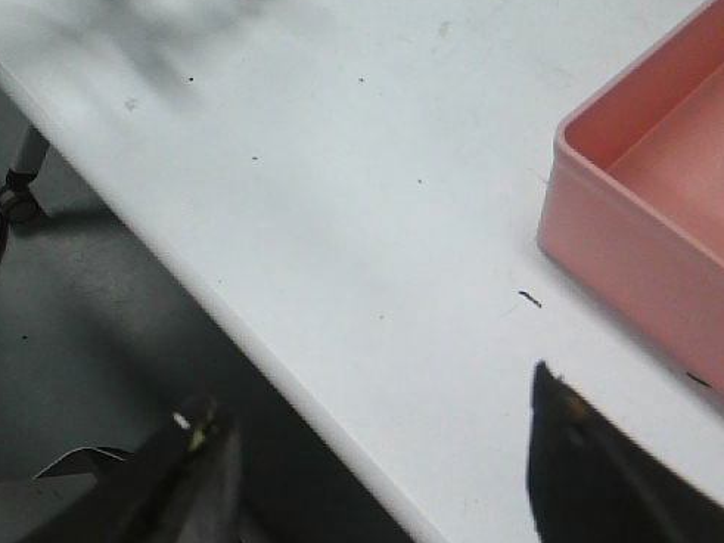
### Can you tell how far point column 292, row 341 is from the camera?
Approx. 408 mm.

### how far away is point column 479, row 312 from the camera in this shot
Approx. 419 mm.

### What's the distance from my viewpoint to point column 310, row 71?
Approx. 500 mm.

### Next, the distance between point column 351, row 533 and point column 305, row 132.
Approx. 748 mm.

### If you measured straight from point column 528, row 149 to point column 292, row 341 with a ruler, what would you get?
Approx. 199 mm.

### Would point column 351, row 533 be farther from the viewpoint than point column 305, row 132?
Yes.

